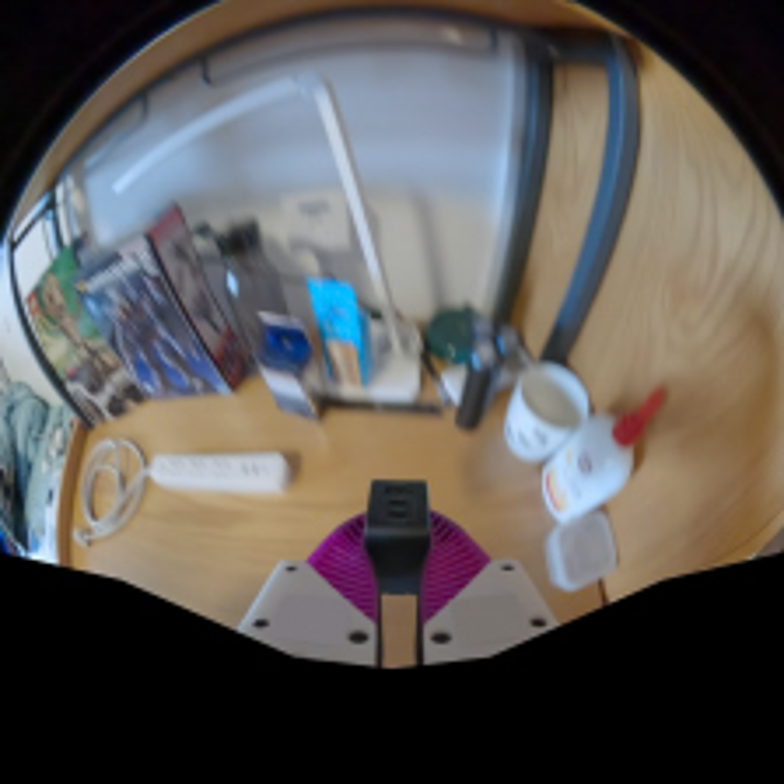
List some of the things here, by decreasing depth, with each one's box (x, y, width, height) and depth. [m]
1. dark green round object: [424, 304, 52, 60]; 0.465 m
2. white power strip: [147, 452, 143, 42]; 0.340 m
3. blue box: [308, 280, 66, 105]; 0.340 m
4. white mug: [504, 364, 84, 98]; 0.323 m
5. black cylindrical object: [455, 336, 45, 94]; 0.287 m
6. book: [147, 206, 101, 182]; 0.246 m
7. white glue bottle: [542, 388, 123, 134]; 0.240 m

